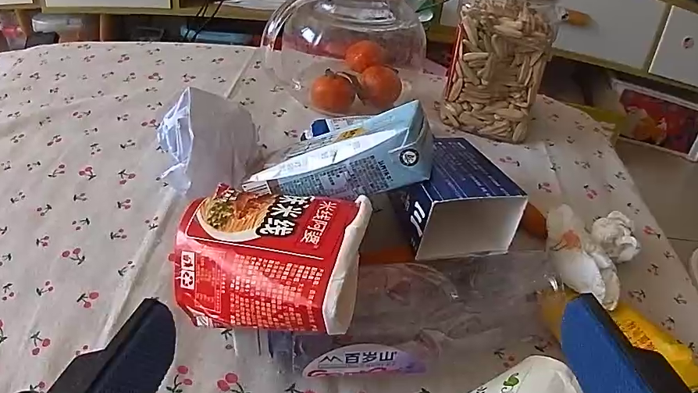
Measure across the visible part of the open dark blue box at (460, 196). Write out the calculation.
Actual span ≈ 7.1 cm
Opposite edges: (403, 203), (521, 189)
Span in pixels = √((521 − 403)² + (203 − 189)²) = 119 px
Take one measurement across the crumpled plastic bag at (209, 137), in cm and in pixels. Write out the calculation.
Actual span ≈ 6.5 cm
Opposite edges: (163, 152), (255, 124)
Span in pixels = √((255 − 163)² + (152 − 124)²) = 96 px
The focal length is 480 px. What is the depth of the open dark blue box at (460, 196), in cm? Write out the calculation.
Distance = focal length × actual span / span in pixels = 480 × 7.1 / 119 = 28.6 cm
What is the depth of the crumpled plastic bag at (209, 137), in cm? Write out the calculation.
Distance = focal length × actual span / span in pixels = 480 × 6.5 / 96 = 32.5 cm
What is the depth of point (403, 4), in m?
0.419
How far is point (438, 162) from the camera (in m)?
0.305
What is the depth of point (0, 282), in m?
0.245
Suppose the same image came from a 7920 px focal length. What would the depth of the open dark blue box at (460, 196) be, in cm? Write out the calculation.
Distance = focal length × actual span / span in pixels = 7920 × 7.1 / 119 = 472.5 cm
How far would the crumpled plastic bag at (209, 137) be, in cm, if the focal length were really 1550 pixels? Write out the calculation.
Distance = focal length × actual span / span in pixels = 1550 × 6.5 / 96 = 104.9 cm
